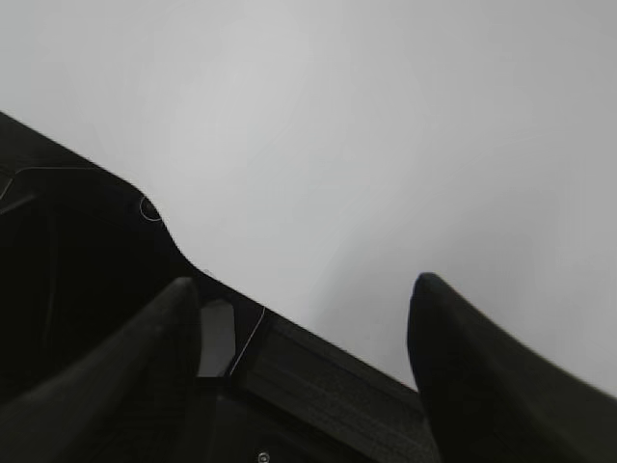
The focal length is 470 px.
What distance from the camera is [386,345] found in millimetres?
264

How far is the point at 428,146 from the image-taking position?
0.871 feet

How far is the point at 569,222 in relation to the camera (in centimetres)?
26.5

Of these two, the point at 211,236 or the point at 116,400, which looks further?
the point at 211,236

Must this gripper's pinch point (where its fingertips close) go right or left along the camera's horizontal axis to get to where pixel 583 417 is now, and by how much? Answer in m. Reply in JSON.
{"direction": "right", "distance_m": 0.038}

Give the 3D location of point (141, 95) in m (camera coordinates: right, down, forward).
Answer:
(-0.095, -0.066, 0.266)

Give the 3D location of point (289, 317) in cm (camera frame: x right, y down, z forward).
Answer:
(-1.2, 5.8, 26.4)

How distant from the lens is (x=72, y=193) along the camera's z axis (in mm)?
797

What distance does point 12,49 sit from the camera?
266 mm

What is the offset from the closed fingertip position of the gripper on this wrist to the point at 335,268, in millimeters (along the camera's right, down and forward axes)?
(15, 5, 144)

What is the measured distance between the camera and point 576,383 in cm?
7.4

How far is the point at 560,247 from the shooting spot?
265 millimetres

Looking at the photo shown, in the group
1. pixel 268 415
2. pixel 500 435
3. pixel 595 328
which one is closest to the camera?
pixel 500 435

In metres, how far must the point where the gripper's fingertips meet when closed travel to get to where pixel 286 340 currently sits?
0.895

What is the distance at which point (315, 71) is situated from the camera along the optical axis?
266mm

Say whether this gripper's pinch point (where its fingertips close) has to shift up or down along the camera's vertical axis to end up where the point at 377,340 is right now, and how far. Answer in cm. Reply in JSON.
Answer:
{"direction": "down", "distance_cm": 4.5}

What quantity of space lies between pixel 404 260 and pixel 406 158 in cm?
5.7

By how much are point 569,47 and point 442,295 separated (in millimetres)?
227

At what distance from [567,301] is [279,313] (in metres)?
0.160

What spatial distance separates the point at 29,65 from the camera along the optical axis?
266 millimetres

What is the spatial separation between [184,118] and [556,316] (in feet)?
0.770

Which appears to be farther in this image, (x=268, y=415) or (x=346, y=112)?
(x=346, y=112)

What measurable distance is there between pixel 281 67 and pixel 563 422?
0.237m

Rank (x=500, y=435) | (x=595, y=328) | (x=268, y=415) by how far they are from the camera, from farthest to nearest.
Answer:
(x=595, y=328)
(x=268, y=415)
(x=500, y=435)

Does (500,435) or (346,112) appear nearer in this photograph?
(500,435)

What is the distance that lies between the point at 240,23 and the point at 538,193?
0.628 ft

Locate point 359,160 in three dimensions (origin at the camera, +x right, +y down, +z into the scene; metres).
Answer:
(0.027, -0.030, 0.265)
